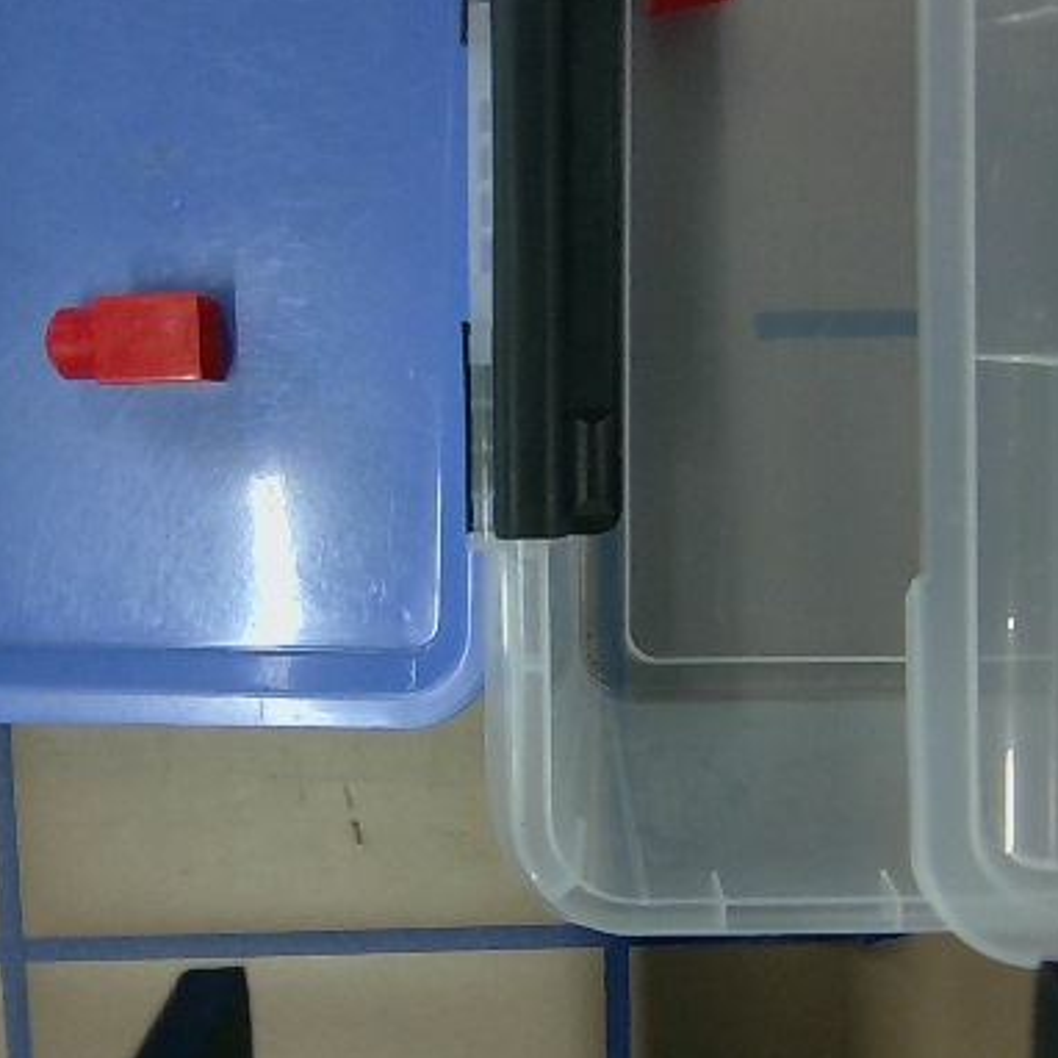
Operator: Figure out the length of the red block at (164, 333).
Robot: I'd say 0.063 m.
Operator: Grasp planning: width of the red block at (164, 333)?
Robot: I'd say 0.032 m.
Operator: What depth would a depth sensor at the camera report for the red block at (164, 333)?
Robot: It's 0.459 m away.
